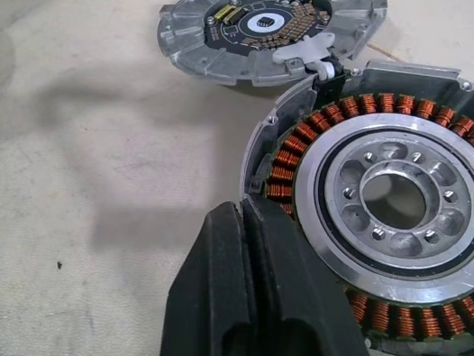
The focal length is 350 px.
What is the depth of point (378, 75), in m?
0.13
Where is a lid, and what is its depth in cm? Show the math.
Location: (223, 33)
Endpoints: (159, 23), (380, 23)
Span in the image = 380 - 159 = 221 px
Physical span ≈ 9.3 cm
Distance from the camera = focal length × physical span / span in the image = 350 × 9.3 / 221 = 14.7 cm
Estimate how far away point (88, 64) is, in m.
0.17
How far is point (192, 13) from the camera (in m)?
0.16
